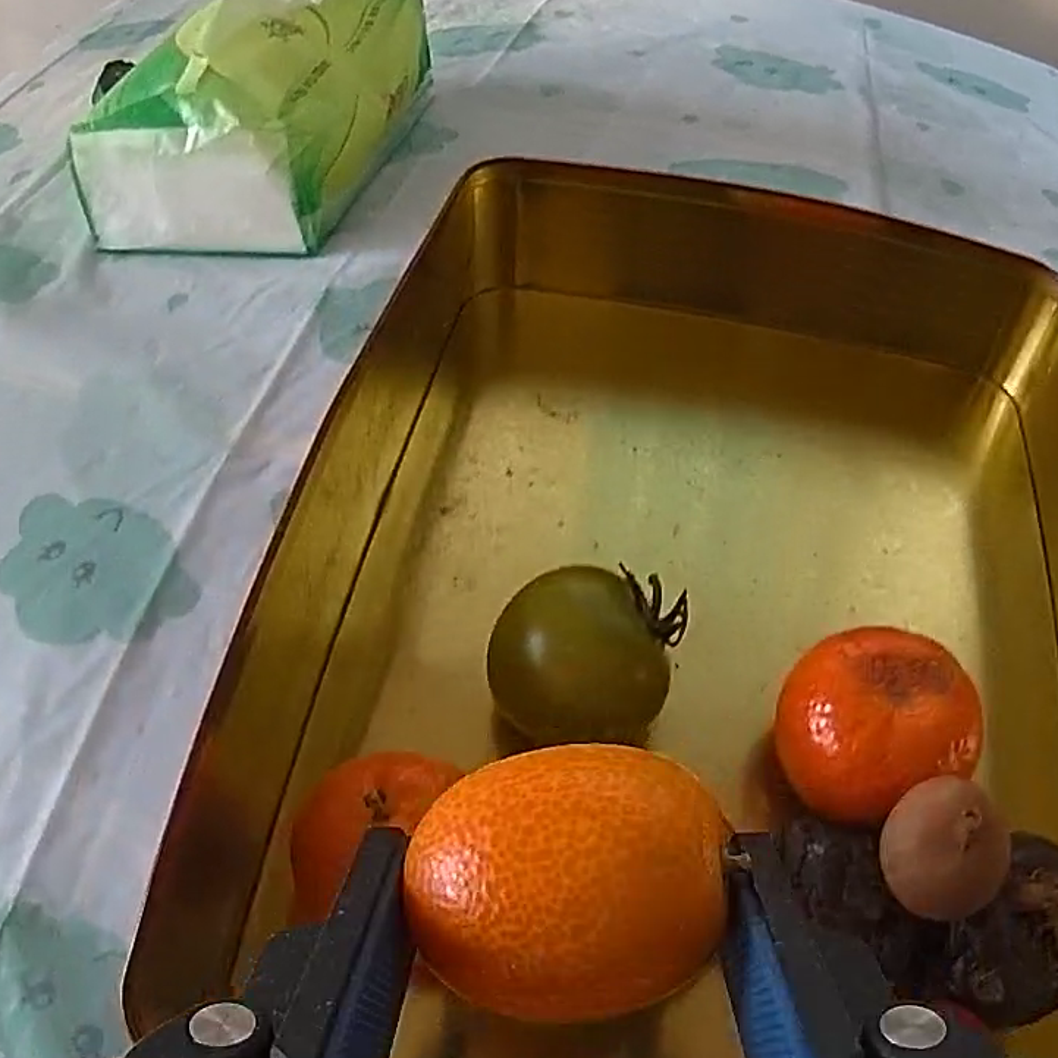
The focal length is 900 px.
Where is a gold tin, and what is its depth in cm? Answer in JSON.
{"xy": [1030, 314], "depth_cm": 22.8}
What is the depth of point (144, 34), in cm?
41.1
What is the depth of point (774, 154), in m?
0.329
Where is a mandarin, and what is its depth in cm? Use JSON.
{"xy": [879, 719], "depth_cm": 16.1}
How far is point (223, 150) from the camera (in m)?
0.249
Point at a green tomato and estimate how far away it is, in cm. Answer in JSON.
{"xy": [578, 652], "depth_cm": 17.0}
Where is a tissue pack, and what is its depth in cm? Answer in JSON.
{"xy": [253, 116], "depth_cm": 24.4}
